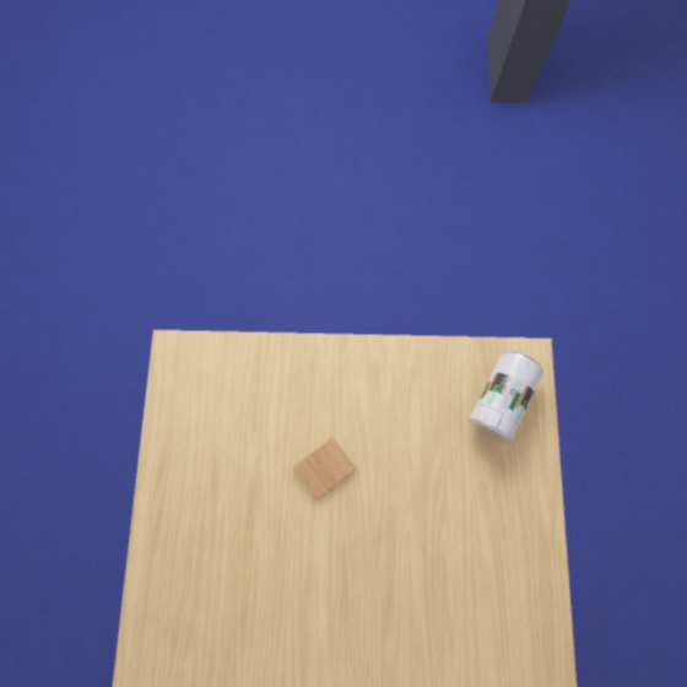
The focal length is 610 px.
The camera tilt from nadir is 16°.
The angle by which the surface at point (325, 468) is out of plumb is 90°.
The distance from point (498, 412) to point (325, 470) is 26.2 cm.
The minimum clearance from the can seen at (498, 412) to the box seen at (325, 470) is 17.8 cm.
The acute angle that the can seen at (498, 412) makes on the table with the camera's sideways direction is 61°.
